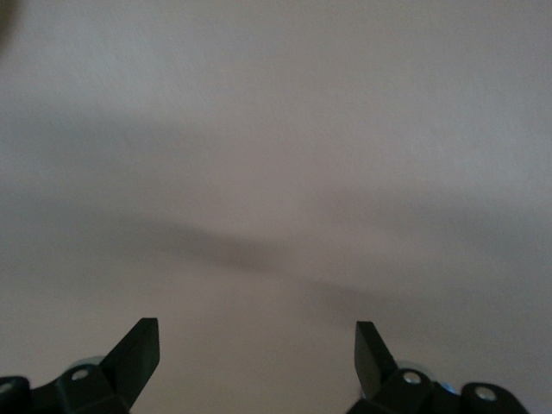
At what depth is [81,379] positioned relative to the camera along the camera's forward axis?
10.1 centimetres

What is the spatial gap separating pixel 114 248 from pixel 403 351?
26.1cm

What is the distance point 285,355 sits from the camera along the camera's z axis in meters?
0.29

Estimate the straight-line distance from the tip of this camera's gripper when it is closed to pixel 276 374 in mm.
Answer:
158

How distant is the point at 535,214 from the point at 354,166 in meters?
0.14

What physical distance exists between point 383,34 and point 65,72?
235mm

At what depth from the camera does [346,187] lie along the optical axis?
258 mm

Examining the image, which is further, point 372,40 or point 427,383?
point 372,40

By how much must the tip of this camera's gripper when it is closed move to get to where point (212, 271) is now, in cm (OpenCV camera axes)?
(-4.5, -1.2, 11.4)

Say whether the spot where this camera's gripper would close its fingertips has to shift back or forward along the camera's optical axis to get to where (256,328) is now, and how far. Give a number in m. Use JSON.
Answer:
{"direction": "forward", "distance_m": 0.124}

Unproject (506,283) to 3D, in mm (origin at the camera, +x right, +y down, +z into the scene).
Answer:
(185, 59, 269)

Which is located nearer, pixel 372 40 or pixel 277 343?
pixel 372 40

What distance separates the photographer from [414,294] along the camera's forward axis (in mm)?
275

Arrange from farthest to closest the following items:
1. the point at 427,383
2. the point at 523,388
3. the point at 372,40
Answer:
the point at 523,388 → the point at 372,40 → the point at 427,383

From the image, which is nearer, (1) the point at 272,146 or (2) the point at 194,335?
(1) the point at 272,146

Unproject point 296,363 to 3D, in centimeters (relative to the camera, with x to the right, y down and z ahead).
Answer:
(1.5, 13.5, 29.4)

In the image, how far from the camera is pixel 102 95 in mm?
251

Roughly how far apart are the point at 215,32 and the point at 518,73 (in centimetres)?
21.8

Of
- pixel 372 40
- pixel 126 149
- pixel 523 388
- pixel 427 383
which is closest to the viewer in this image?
pixel 427 383

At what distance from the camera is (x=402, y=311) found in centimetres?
27.9

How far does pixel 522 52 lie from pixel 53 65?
33.9 centimetres

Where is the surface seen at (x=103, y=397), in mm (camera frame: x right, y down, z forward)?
(-47, 50, 89)

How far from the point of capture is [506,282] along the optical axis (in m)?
0.27

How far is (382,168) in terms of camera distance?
0.25 m

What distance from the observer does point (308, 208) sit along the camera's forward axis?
263 millimetres

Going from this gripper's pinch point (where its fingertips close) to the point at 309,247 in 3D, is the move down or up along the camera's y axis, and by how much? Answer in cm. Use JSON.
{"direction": "up", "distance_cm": 3.2}

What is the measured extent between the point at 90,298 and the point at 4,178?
12.0 centimetres
